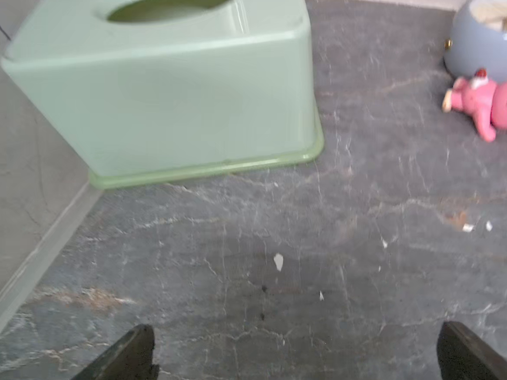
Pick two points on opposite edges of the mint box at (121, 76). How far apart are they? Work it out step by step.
Actual span: about 17.1 cm
Edge pixels: (20, 90), (311, 52)
Span in pixels = sqrt((311 - 20)^2 + (90 - 52)^2) = 293 px
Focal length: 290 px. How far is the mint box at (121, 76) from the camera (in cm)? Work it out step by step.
Distance from the camera = focal length * actual span / span in pixels = 290 * 17.1 / 293 = 16.9 cm
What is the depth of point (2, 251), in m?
0.219
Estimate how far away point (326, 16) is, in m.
0.352
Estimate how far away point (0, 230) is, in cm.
21.8
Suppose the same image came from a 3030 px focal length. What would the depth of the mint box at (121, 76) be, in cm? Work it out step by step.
Distance from the camera = focal length * actual span / span in pixels = 3030 * 17.1 / 293 = 176.8 cm
